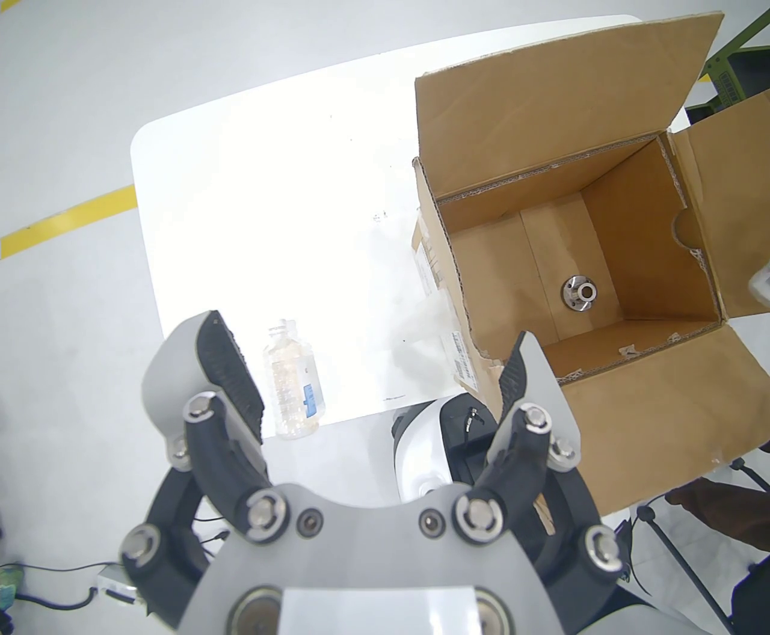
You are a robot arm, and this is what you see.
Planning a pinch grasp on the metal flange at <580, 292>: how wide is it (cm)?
The metal flange at <580, 292>: about 5.0 cm.
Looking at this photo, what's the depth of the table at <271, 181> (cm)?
Depth: 48.2 cm.
